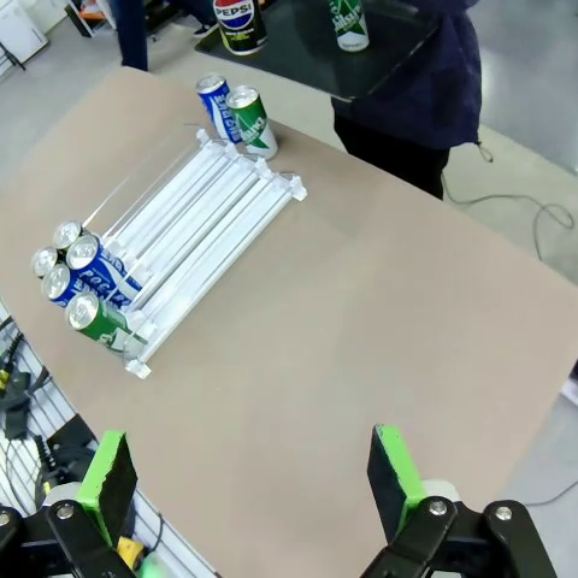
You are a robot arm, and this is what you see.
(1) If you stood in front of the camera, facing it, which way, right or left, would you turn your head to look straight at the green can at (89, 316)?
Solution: right
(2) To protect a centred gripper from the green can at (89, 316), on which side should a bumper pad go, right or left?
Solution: left
